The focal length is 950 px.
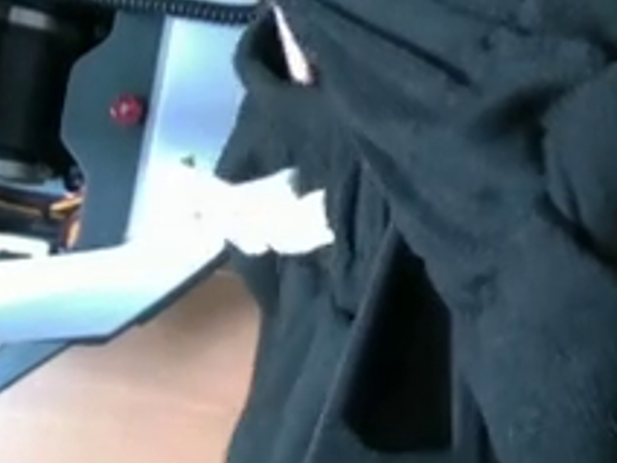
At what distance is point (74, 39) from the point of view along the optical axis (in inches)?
39.60

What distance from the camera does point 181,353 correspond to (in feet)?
3.984

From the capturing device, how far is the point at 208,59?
3.143 feet

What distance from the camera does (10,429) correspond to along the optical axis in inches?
48.15

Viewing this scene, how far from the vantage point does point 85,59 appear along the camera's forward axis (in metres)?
0.966

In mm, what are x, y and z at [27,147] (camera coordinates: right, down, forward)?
(-282, -87, 1019)

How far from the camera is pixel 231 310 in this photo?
1.210m

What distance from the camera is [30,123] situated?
3.335 feet

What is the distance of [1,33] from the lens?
1004 mm

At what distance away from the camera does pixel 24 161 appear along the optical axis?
102.4 cm
